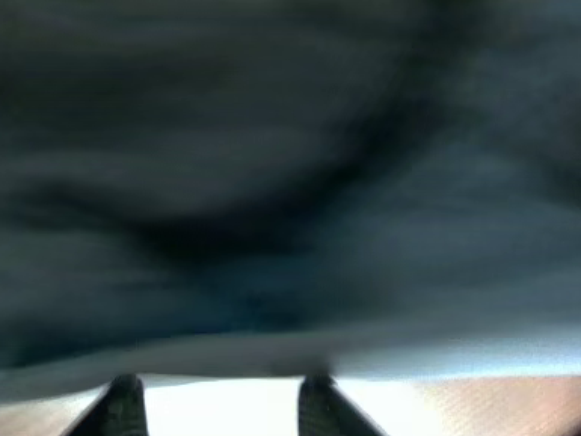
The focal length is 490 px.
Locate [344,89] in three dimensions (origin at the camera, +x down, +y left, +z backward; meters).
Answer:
(-0.060, -0.024, -0.234)

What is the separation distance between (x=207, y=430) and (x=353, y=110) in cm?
17.6

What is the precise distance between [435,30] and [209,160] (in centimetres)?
12.5

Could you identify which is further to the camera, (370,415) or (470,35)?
(370,415)

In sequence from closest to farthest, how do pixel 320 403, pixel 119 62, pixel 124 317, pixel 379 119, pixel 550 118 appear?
pixel 320 403, pixel 119 62, pixel 124 317, pixel 379 119, pixel 550 118

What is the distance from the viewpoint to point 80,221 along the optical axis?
0.200 meters

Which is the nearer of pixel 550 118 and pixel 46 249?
pixel 46 249

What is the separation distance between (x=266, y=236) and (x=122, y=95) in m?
0.088

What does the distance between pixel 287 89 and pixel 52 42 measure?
0.330ft

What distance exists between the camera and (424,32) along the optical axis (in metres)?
0.243

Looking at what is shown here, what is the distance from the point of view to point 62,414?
215 millimetres

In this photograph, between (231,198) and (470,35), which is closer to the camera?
(231,198)

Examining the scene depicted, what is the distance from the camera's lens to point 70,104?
18.6cm

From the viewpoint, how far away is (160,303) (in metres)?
0.217

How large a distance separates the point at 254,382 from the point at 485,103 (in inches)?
7.16

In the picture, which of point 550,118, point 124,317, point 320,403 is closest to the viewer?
point 320,403

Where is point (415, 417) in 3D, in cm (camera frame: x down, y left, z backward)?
(11.8, -7.3, -30.1)

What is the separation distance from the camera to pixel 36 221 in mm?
193

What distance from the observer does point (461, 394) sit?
311 mm

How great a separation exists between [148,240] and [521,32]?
8.14 inches

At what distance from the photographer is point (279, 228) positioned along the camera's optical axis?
228 millimetres

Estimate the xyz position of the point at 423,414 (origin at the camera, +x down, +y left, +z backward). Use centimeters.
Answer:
(11.7, -7.8, -30.3)

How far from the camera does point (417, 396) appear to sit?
0.298 metres
